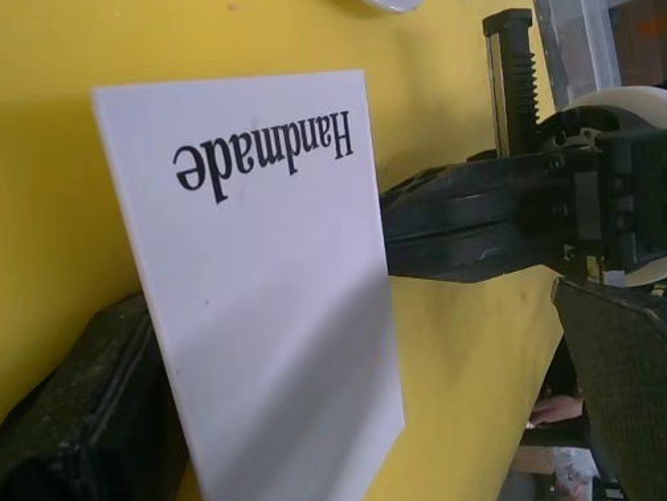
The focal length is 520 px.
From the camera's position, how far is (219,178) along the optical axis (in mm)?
65

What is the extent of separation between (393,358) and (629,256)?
0.238 ft

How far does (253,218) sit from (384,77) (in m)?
0.11

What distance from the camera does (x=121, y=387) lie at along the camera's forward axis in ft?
0.20

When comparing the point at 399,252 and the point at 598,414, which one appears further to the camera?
the point at 399,252

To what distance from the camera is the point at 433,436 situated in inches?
6.41

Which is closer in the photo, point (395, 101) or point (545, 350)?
point (395, 101)

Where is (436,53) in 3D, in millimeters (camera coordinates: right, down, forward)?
(40, -77, 203)

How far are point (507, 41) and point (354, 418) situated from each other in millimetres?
122

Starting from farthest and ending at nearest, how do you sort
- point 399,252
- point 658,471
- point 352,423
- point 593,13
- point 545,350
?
point 593,13 > point 545,350 > point 399,252 > point 352,423 > point 658,471

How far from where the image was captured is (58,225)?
0.238 ft

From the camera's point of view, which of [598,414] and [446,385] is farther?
[446,385]

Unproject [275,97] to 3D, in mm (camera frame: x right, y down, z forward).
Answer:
(-8, -22, 76)

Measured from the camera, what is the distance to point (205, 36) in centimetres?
10.1

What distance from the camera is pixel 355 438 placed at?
3.91 inches

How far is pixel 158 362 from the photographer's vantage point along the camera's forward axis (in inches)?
2.66

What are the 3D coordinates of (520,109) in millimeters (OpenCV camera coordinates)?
(58, -43, 160)

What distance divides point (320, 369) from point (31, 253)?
0.152 ft

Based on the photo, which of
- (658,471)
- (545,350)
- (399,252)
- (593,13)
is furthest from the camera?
(593,13)

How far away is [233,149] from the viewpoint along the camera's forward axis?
67 millimetres

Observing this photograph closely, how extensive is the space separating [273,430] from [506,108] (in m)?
0.12

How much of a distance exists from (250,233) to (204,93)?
1.9cm

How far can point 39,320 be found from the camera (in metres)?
0.07
